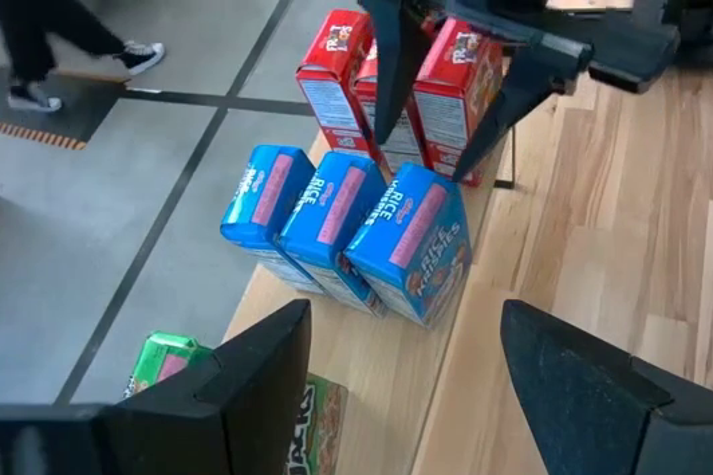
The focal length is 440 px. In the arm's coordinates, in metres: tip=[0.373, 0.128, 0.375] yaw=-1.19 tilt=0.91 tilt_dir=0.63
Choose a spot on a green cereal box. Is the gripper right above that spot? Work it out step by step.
Green cereal box: pixel (311, 458)
Spot straight below the gripper: (503, 447)
Error right in the image: about -0.114 m
Error up in the image: about -0.019 m
Image right, in the arm's axes = (cos(yaw), sin(yaw)) = (cos(-1.19), sin(-1.19)) = (0.372, -0.928)
Image up, in the arm's axes = (-sin(yaw), cos(yaw)) = (0.928, 0.372)
Move = error right * image right + error up * image up = -0.114 * (0.372, -0.928) + (-0.019) * (0.928, 0.372) = (-0.060, 0.099) m
New position = tip + move = (0.373, 0.128) + (-0.060, 0.099) = (0.313, 0.227) m
Length of the move = sqrt((-0.060)^2 + 0.099^2) = 0.116 m
Lined up (within 0.02 m)? 0.116 >= 0.02, so no
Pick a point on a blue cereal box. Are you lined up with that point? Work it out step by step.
Blue cereal box: pixel (410, 247)
Spot straight below the gripper: (503, 447)
Error right in the image: about -0.024 m
Error up in the image: about 0.083 m
Image right, in the arm's axes = (cos(yaw), sin(yaw)) = (cos(-1.19), sin(-1.19)) = (0.372, -0.928)
Image up, in the arm's axes = (-sin(yaw), cos(yaw)) = (0.928, 0.372)
Move = error right * image right + error up * image up = -0.024 * (0.372, -0.928) + 0.083 * (0.928, 0.372) = (0.068, 0.053) m
New position = tip + move = (0.373, 0.128) + (0.068, 0.053) = (0.441, 0.181) m
Length of the move = sqrt(0.068^2 + 0.053^2) = 0.086 m
Lined up (within 0.02 m)? 0.086 >= 0.02, so no
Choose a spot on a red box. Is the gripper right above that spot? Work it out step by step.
Red box: pixel (338, 48)
Spot straight below the gripper: (503, 447)
Error right in the image: about -0.069 m
Error up in the image: about 0.259 m
Image right, in the arm's axes = (cos(yaw), sin(yaw)) = (cos(-1.19), sin(-1.19)) = (0.372, -0.928)
Image up, in the arm's axes = (-sin(yaw), cos(yaw)) = (0.928, 0.372)
Move = error right * image right + error up * image up = -0.069 * (0.372, -0.928) + 0.259 * (0.928, 0.372) = (0.215, 0.160) m
New position = tip + move = (0.373, 0.128) + (0.215, 0.160) = (0.588, 0.288) m
Length of the move = sqrt(0.215^2 + 0.160^2) = 0.268 m
Lined up (within 0.02 m)? 0.268 >= 0.02, so no
